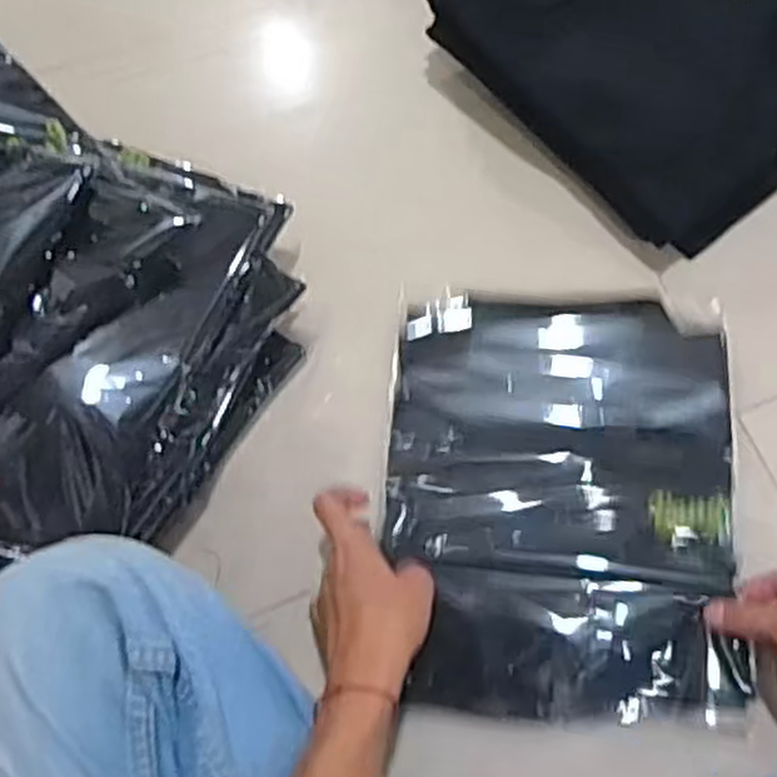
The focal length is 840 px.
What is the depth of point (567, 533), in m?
0.627
